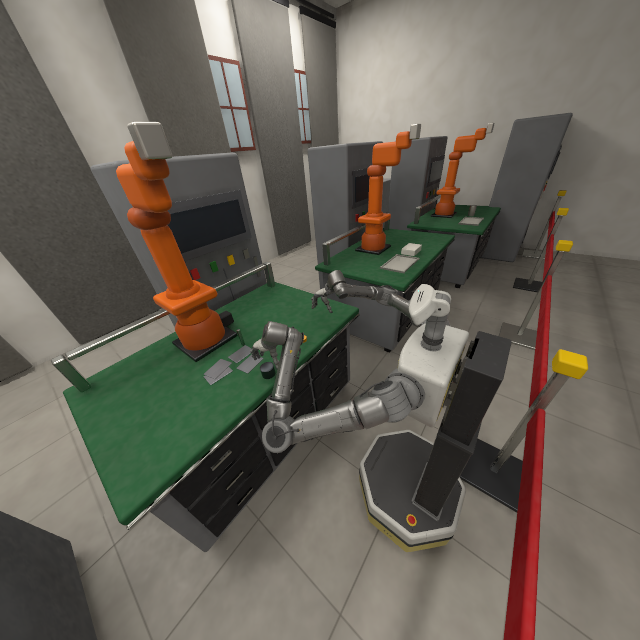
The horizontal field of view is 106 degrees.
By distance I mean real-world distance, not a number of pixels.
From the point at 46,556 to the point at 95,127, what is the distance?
12.376 feet

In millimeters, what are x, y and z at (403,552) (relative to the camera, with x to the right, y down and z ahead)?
(449, 1250, 1289)

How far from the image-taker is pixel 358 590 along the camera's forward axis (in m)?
1.19

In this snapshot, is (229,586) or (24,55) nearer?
(229,586)

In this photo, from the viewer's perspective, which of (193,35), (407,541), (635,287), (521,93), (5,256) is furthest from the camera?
(521,93)

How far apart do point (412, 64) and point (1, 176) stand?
5965 millimetres

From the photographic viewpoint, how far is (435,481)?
1043mm

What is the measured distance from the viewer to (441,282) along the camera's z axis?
3.71 m

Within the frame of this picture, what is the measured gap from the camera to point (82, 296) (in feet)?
9.48

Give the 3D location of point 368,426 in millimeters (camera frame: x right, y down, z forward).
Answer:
(147, 324, 729)

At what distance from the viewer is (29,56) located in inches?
84.24

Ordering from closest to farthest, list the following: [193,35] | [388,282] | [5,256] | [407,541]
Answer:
1. [407,541]
2. [388,282]
3. [5,256]
4. [193,35]

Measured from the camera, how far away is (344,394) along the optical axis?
7.067 ft

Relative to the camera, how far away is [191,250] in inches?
70.30

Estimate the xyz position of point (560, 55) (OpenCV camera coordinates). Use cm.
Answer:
(331.8, -364.9, 330.7)

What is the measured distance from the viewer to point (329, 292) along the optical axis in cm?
123.5

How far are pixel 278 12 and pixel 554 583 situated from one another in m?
6.71

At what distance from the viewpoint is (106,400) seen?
1221mm

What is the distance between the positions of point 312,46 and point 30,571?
6.88 metres

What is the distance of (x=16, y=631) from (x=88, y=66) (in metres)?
4.27

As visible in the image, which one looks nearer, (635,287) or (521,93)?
(635,287)

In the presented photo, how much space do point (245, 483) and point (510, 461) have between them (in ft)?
5.53
